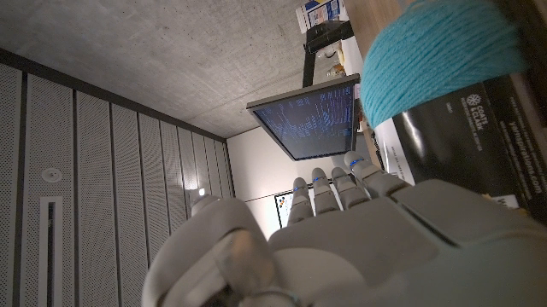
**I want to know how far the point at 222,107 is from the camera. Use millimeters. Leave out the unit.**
1941

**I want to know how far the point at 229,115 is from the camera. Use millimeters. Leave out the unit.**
2096

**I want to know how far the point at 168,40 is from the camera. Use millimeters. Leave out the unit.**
1193

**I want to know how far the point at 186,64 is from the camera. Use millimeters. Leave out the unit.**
1382

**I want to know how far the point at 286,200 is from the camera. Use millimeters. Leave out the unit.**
2190

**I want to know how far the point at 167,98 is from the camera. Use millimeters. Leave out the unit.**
1685

